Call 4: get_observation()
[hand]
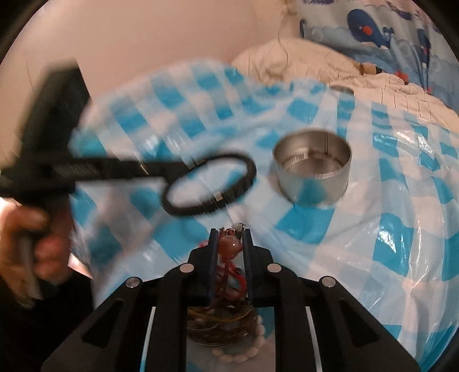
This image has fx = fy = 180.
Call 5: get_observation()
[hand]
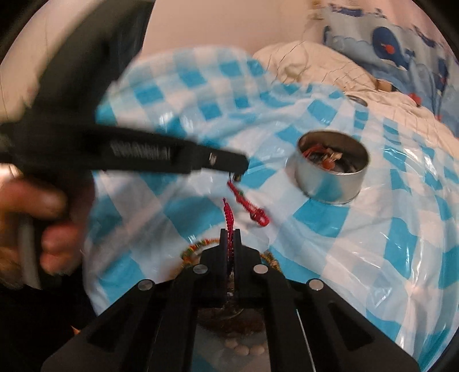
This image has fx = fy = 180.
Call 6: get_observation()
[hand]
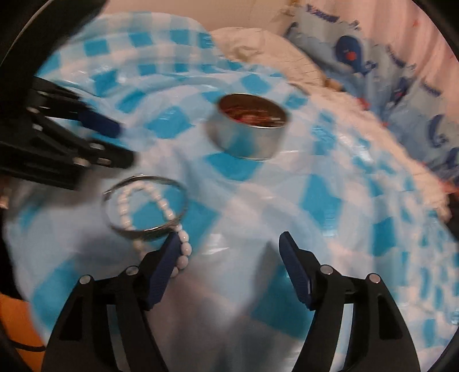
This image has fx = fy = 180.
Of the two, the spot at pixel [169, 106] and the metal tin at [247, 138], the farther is the spot at pixel [169, 106].
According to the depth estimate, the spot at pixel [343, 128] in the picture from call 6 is 43.4 cm from the camera.
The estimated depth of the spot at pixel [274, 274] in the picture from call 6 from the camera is 10.5 cm.
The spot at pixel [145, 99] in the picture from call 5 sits 29.3 cm from the camera.
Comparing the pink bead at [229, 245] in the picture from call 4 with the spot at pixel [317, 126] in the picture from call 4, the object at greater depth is the spot at pixel [317, 126] in the picture from call 4.
